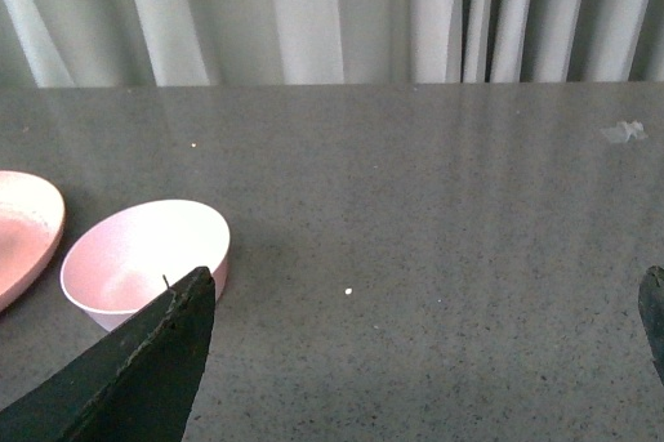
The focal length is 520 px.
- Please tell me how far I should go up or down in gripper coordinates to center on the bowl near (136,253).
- The gripper should go 8.2 inches down.
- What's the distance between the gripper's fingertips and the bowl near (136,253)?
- Close to 15.6 inches.
